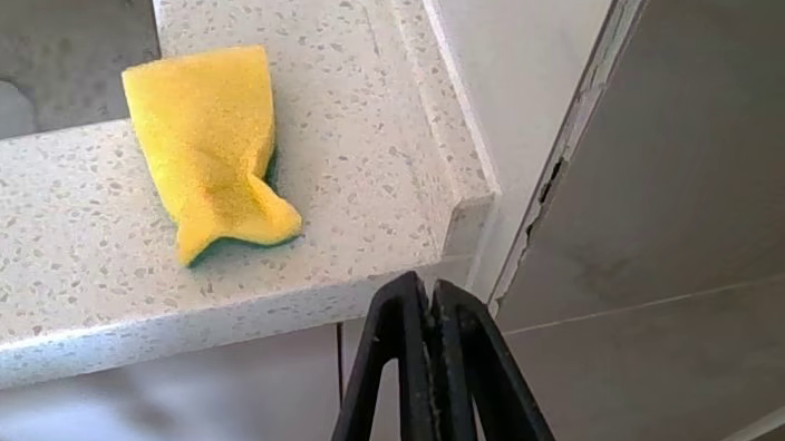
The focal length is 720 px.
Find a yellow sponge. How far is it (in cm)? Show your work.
Pixel: (201, 96)
Edge pixels: (149, 168), (273, 138)
Size in pixels = sqrt((273 - 149)**2 + (168 - 138)**2) = 128 px
True size ~ 4.9 cm
Depth = focal length * true size / size in pixels = 720 * 4.9 / 128 = 27.6 cm
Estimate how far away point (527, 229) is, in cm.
25.6
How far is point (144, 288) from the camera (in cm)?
26.3
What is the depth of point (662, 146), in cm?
22.1
